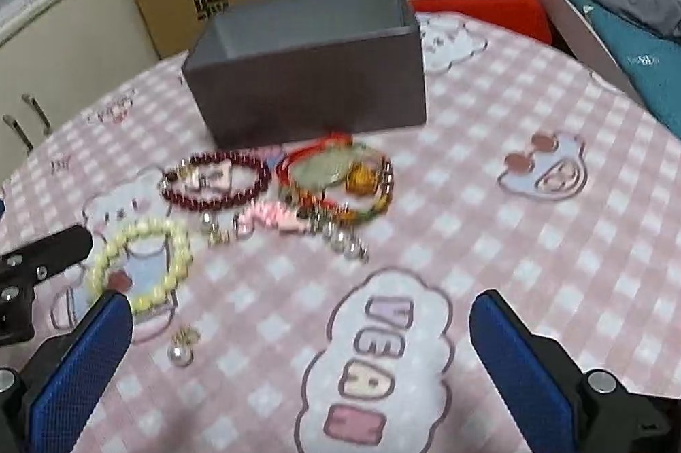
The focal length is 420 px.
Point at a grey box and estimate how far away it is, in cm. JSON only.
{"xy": [299, 66], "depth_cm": 23.2}
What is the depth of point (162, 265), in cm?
22.1
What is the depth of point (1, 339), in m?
0.125
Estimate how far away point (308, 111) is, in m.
0.254
